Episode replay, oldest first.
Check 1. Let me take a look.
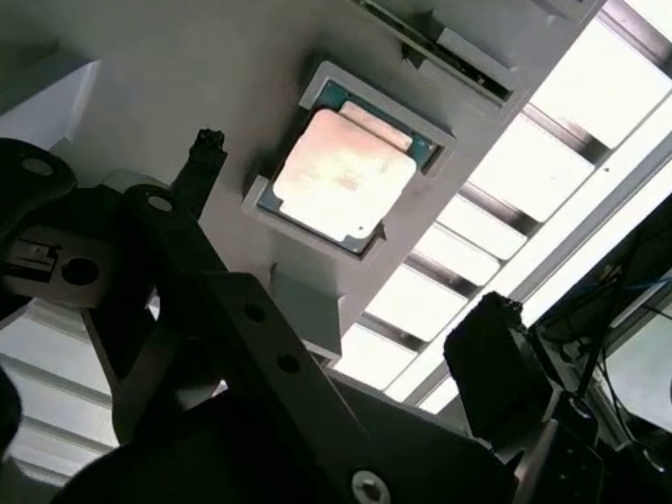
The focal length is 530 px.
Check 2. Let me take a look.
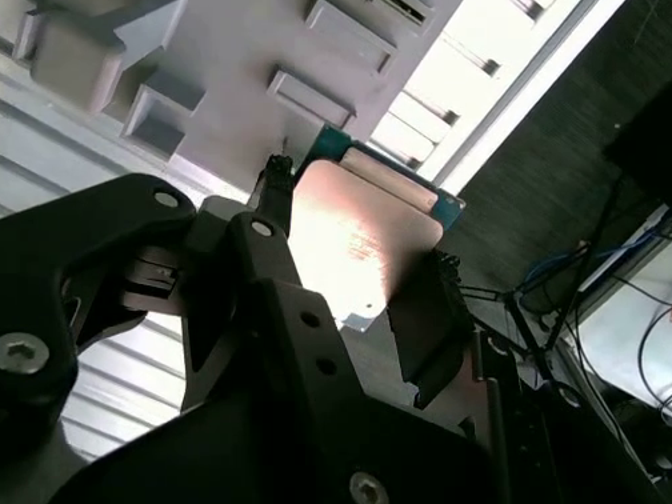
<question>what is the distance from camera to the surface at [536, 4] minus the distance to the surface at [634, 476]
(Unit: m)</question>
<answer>The surface at [536, 4] is 0.237 m farther back.</answer>
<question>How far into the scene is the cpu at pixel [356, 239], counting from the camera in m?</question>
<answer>0.145 m from the camera.</answer>
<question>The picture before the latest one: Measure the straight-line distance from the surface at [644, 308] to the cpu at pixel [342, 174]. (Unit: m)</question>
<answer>~1.208 m</answer>
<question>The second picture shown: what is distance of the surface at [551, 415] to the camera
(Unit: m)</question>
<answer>About 0.107 m from the camera.</answer>
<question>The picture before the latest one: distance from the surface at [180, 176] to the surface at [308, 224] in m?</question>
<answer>Close to 0.089 m.</answer>
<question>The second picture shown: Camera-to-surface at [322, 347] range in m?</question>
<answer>It's 0.080 m away.</answer>
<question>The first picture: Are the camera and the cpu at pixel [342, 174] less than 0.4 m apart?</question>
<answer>yes</answer>
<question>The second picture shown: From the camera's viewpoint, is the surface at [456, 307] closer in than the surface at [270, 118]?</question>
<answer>yes</answer>
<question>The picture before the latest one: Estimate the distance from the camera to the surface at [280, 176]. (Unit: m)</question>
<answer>The depth is 0.195 m.</answer>
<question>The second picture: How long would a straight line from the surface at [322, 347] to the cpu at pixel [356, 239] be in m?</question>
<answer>My estimate is 0.067 m.</answer>
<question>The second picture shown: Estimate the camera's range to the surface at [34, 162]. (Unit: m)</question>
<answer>0.372 m, roughly.</answer>
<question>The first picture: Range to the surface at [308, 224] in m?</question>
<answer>The surface at [308, 224] sits about 0.208 m away.</answer>
